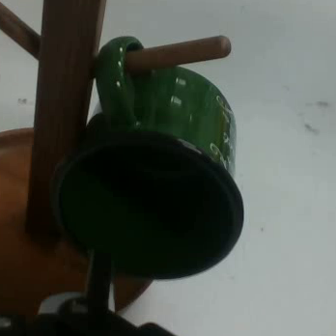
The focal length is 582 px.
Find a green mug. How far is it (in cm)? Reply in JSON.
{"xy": [152, 190], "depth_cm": 32.5}
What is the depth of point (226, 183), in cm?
25.1
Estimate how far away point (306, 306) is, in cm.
37.5
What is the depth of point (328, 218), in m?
0.431
